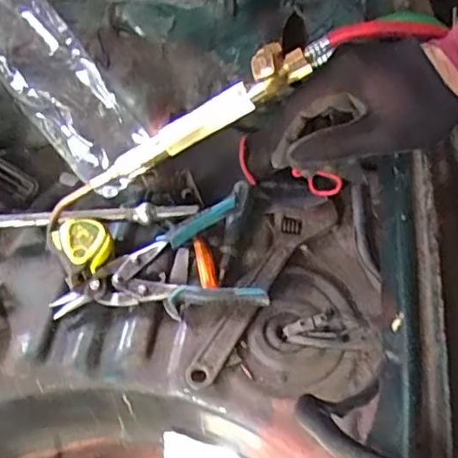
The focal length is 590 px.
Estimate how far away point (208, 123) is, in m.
0.575
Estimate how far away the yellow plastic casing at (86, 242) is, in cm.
66.0
